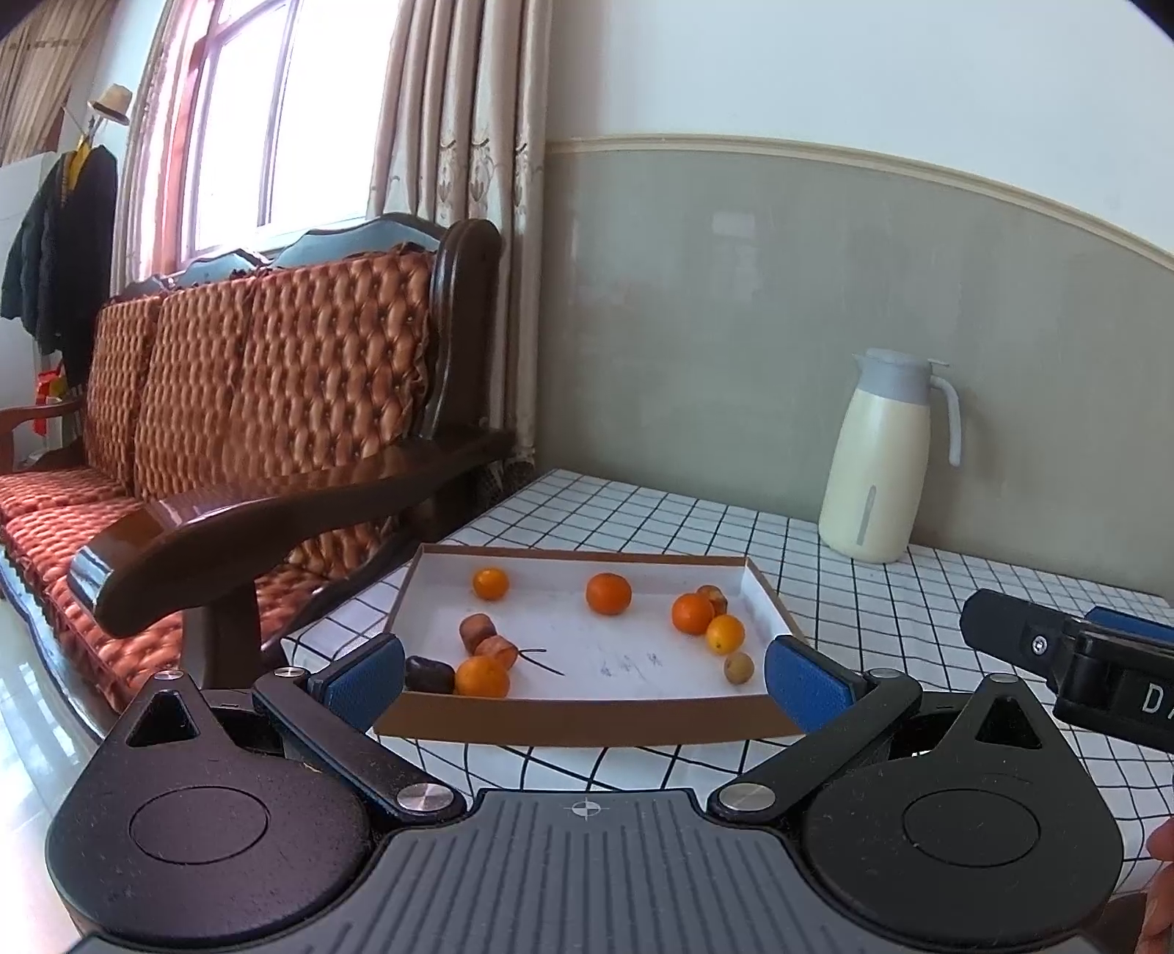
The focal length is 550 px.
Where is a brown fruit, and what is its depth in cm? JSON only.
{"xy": [478, 627], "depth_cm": 42.8}
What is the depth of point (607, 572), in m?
0.53
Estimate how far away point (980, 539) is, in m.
0.69
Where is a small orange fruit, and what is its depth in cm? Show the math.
Position in the image: (609, 594)
Endpoints: (585, 594), (631, 594)
Span in pixels = 631 - 585 = 46 px
True span: about 4.3 cm
Distance = focal length * true span / span in pixels = 550 * 4.3 / 46 = 51.4 cm
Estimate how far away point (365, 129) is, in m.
0.95
